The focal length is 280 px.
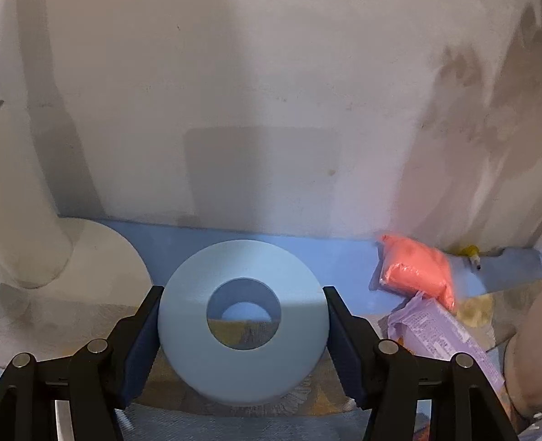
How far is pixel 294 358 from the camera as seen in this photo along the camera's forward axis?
0.093 m

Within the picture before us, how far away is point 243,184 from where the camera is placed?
155 millimetres

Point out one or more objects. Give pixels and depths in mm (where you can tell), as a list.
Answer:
- crinkled lilac printed packet (444, 336)
- puffy orange-pink pouch (415, 274): 176 mm
- woven cloth (244, 438)
- pale blue foam ring (243, 322)
- scuffed white wall (244, 74): 111 mm

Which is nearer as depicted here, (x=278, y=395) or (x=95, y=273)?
(x=278, y=395)

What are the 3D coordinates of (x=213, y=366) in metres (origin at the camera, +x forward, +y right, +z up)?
(0.088, -0.019, -0.052)

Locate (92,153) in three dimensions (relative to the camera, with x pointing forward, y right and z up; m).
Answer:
(0.133, -0.102, 0.039)

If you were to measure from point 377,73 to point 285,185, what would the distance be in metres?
0.079

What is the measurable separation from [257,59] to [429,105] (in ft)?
0.296

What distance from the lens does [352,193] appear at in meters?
0.163

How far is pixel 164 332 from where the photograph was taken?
9.0cm

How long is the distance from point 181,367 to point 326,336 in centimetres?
5.4

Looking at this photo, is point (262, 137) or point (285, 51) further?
point (262, 137)

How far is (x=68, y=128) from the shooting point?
11.9cm

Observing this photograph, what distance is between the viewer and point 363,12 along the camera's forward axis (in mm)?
91

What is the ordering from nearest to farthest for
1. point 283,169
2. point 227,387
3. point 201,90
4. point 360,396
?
point 360,396, point 227,387, point 201,90, point 283,169

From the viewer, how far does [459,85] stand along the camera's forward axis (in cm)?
11.1

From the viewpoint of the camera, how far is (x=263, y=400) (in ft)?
0.277

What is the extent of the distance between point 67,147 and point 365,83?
16.5cm
